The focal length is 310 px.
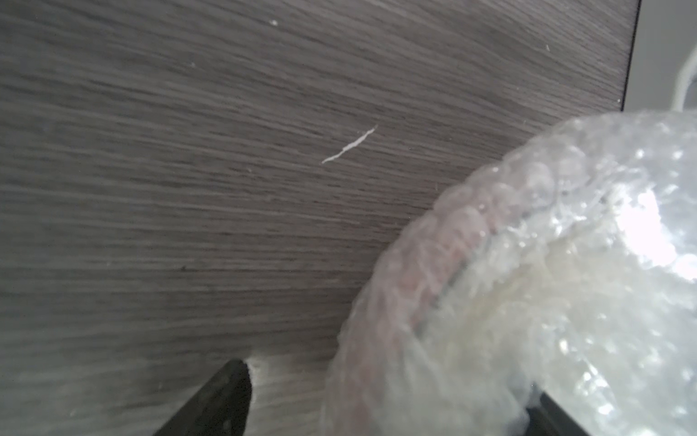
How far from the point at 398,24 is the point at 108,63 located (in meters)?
0.090

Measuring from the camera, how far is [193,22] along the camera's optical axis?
0.086 m

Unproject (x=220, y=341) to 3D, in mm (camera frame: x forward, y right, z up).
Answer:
(102, -41, -37)

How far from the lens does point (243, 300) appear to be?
10.3 cm

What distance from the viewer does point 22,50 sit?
74 millimetres

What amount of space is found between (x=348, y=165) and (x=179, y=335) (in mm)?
74

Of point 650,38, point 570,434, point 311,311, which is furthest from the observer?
point 650,38

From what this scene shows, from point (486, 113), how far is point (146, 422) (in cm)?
16.0

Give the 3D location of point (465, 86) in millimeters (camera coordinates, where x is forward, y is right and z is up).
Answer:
(123, 49, 51)

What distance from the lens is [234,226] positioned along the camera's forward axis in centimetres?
9.8

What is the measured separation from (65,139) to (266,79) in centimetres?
5.3

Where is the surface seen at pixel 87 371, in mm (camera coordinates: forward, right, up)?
(89, -72, -40)

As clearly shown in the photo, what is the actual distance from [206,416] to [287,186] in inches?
2.44

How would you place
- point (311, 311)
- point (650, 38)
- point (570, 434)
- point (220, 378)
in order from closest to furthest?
point (570, 434)
point (220, 378)
point (311, 311)
point (650, 38)

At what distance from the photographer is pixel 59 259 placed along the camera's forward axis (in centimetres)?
8.3

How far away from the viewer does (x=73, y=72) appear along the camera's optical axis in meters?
0.078

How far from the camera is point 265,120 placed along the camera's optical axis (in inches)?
3.80

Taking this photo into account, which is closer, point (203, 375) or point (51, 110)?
point (51, 110)

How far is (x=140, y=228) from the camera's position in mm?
89

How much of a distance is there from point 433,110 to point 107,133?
0.106 meters

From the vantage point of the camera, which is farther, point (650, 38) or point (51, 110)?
point (650, 38)

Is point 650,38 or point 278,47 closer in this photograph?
point 278,47

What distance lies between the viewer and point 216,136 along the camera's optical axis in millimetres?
92
